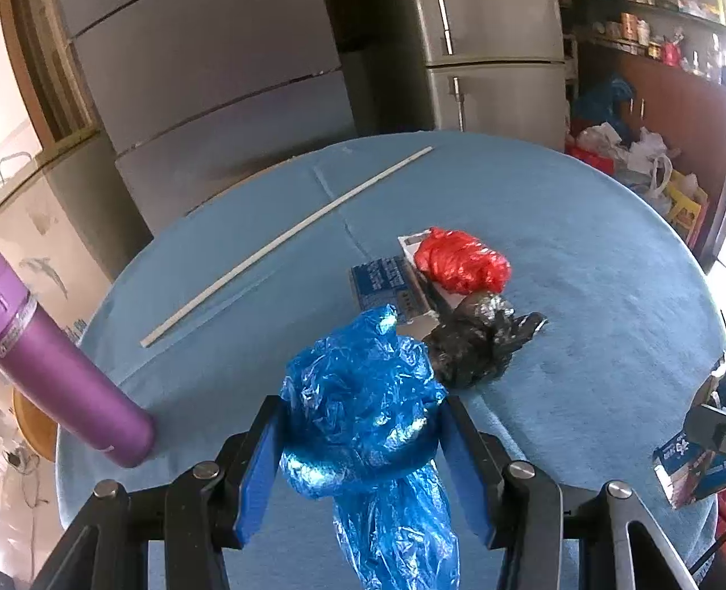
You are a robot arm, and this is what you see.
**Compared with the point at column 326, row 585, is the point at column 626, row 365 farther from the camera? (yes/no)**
yes

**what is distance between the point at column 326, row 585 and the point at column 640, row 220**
roughly 20.5 inches

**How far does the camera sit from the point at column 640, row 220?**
Roughly 13.8 inches from the viewpoint.

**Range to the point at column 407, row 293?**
That's 10.9 inches.

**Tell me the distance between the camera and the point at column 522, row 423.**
Somewhere near 8.5 inches.

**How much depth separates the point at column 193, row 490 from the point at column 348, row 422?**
Estimated 1.4 inches.

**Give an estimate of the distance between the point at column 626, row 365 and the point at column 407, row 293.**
It comes to 7.7 inches.

